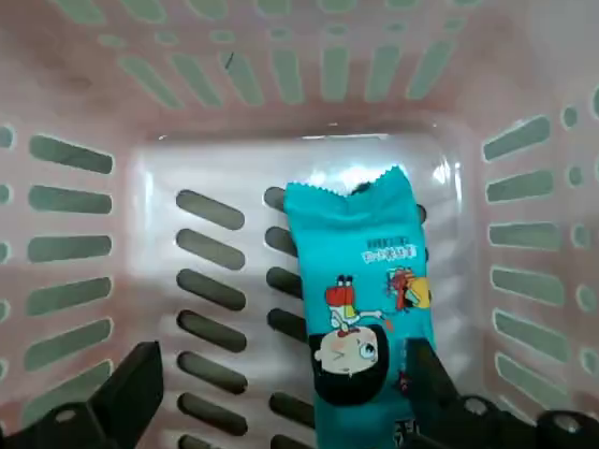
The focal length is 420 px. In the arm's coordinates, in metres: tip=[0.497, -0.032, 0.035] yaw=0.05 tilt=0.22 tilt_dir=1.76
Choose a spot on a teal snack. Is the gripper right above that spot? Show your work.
Teal snack: at (362, 303)
Going straight down, the gripper lands at: (294, 326)
Offset right in the image ≈ 0.028 m
Offset up in the image ≈ 0.016 m
Image right, in the arm's axes = (cos(yaw), sin(yaw)) = (cos(0.05), sin(0.05)) = (0.999, 0.050)
Image up, in the arm's axes = (-sin(yaw), cos(yaw)) = (-0.050, 0.999)
Move = offset right * image right + offset up * image up = 0.028 * (0.999, 0.050) + 0.016 * (-0.050, 0.999) = (0.027, 0.017) m
New position = tip + move = (0.497, -0.032) + (0.027, 0.017) = (0.524, -0.015) m
Length of the move = sqrt(0.027^2 + 0.017^2) = 0.032 m
Lined up (within 0.02 m)? 0.032 >= 0.02, so no
